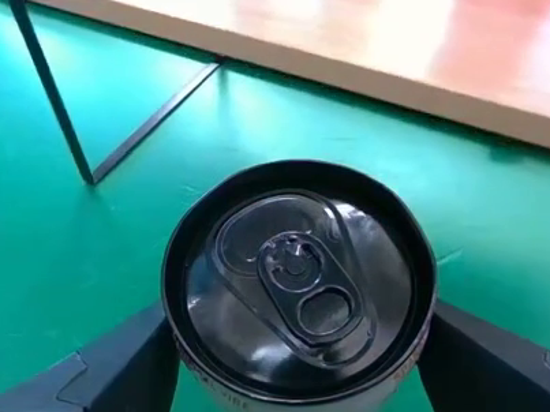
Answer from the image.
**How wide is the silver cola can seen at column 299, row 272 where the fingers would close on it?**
Somewhere near 5.4 centimetres.

